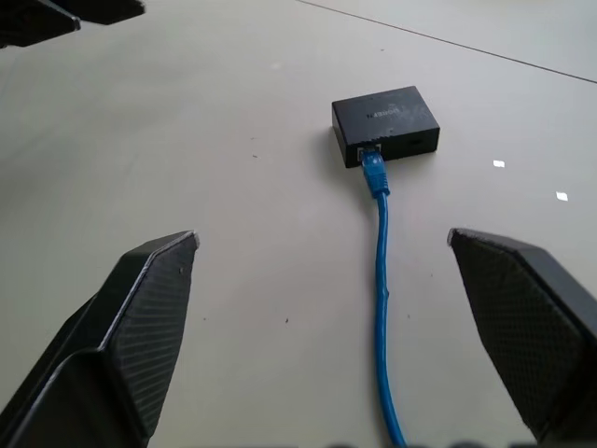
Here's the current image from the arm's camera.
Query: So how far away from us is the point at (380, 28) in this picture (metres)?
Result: I'd estimate 0.33 metres.
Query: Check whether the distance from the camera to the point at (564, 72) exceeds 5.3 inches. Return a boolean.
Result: true
